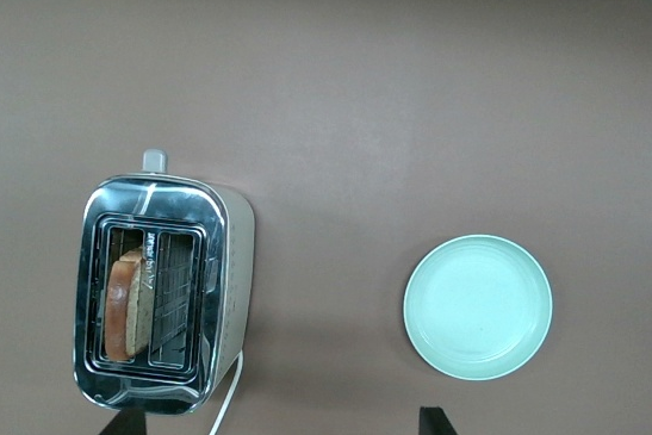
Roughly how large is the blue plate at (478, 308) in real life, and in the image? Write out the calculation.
True span ≈ 19.9 cm
Edges: (404, 307), (552, 307)
Apparent span = 552 - 404 = 148 px
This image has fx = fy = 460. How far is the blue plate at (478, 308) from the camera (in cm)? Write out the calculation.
Distance = focal length · true span / apparent span = 460 · 19.9 / 148 = 61.9 cm
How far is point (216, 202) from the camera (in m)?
0.466
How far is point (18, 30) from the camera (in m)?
0.644
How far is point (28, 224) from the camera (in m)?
0.661
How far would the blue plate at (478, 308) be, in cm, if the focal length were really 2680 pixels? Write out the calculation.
Distance = focal length · true span / apparent span = 2680 · 19.9 / 148 = 360.4 cm
